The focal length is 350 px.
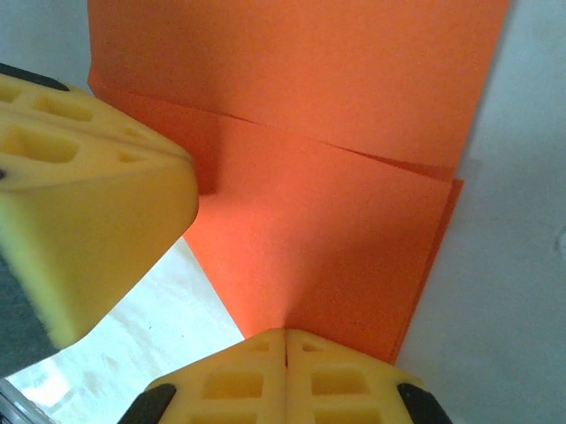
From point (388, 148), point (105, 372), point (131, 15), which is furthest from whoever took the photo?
point (105, 372)

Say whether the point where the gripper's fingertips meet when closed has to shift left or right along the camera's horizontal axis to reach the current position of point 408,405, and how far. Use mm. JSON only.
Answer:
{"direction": "right", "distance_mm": 20}

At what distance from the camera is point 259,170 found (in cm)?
8.0

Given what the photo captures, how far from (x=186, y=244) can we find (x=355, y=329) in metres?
0.053

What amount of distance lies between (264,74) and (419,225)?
0.144 feet

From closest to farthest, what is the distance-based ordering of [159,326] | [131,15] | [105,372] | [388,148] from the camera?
[388,148] → [131,15] → [159,326] → [105,372]

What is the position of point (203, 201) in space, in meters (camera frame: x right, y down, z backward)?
(-0.021, -0.004, -0.091)

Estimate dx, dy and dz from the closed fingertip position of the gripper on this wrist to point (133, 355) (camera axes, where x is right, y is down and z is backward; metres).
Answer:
(-0.060, 0.020, -0.044)

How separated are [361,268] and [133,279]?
0.154 feet

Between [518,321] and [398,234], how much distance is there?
27 millimetres

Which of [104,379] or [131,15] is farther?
[104,379]

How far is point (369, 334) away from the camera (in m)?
0.078

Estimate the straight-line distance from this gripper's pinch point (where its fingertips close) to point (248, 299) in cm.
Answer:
1.6

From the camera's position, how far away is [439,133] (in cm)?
6.0

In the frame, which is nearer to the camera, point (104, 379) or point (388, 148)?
point (388, 148)

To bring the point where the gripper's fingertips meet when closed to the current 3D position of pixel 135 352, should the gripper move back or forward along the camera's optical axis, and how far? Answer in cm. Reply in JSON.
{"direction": "forward", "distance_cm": 4.2}

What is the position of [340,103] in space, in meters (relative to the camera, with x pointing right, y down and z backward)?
(0.011, -0.022, -0.067)

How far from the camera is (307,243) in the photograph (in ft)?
0.260

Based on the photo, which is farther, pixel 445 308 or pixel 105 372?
pixel 105 372

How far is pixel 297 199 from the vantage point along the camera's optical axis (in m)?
0.077

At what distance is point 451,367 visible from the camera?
7.3 centimetres

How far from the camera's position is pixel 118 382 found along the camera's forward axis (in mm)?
150

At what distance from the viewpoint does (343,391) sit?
7.3cm

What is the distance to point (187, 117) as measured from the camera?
0.281ft

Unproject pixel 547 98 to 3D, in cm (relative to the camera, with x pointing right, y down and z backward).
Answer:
(4.0, -1.8, -5.2)

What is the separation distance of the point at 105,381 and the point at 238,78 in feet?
0.492

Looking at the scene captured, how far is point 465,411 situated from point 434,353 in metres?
0.015
